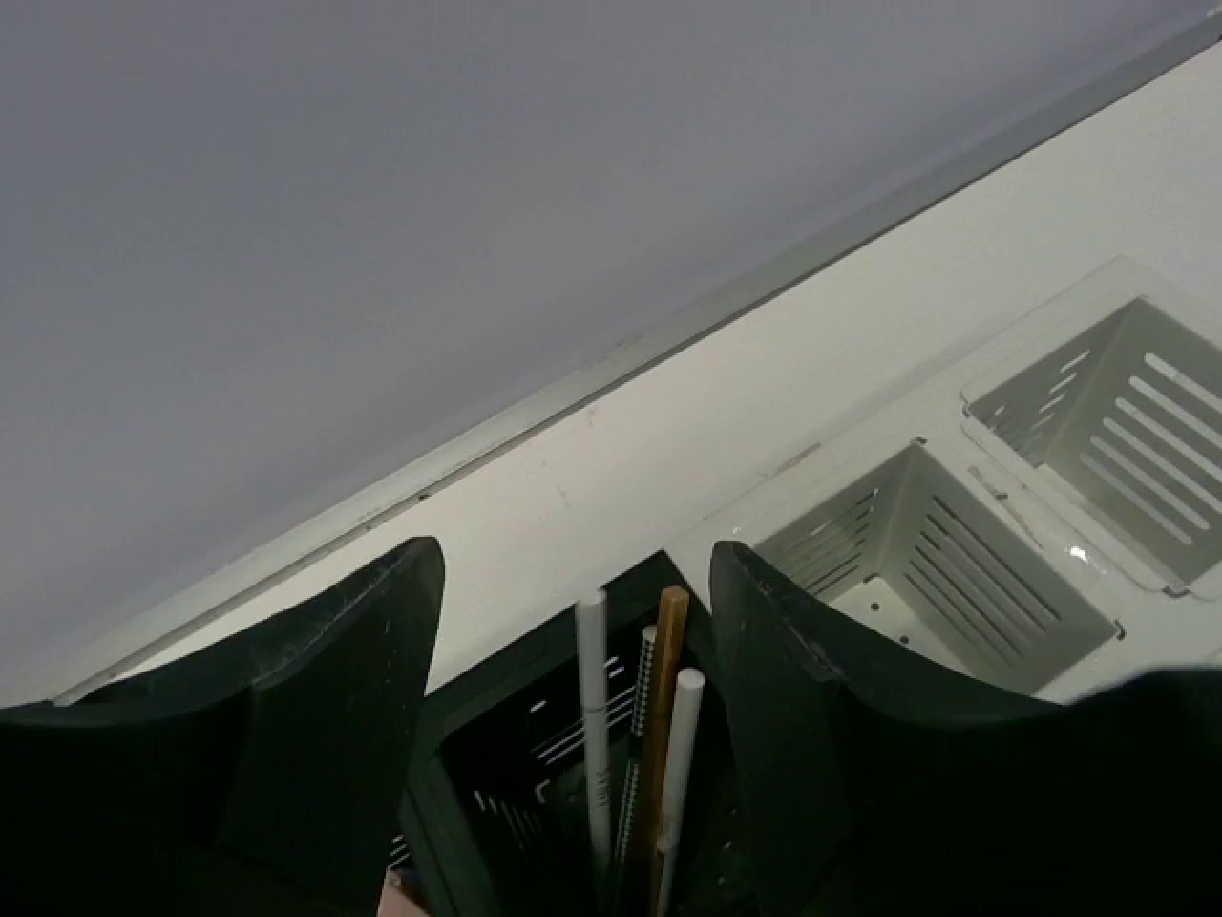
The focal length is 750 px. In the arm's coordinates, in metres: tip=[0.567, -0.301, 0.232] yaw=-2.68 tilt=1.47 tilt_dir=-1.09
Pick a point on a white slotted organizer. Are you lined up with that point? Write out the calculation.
White slotted organizer: pixel (1016, 520)
Spot straight below the gripper: (632, 688)
Offset right in the picture ≈ 0.113 m
Offset up in the picture ≈ 0.036 m
Picture right, in the arm's axes = (cos(yaw), sin(yaw)) = (cos(-2.68), sin(-2.68)) = (-0.895, -0.445)
Picture up, in the arm's axes = (-sin(yaw), cos(yaw)) = (0.445, -0.895)
Move = offset right · picture right + offset up · picture up = 0.113 · (-0.895, -0.445) + 0.036 · (0.445, -0.895) = (-0.085, -0.083) m
Target = tip + move = (0.567, -0.301) + (-0.085, -0.083) = (0.482, -0.384) m
Distance to move = √((-0.085)² + (-0.083)²) = 0.119 m
Lined up (within 0.02 m)? 0.119 ≥ 0.02, so no
